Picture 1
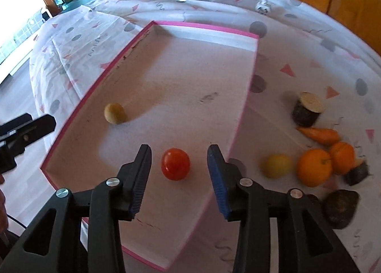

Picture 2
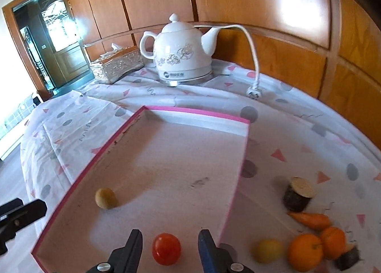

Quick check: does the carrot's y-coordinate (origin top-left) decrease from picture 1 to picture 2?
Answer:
no
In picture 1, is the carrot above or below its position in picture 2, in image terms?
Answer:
above
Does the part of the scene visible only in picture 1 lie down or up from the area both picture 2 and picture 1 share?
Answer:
down
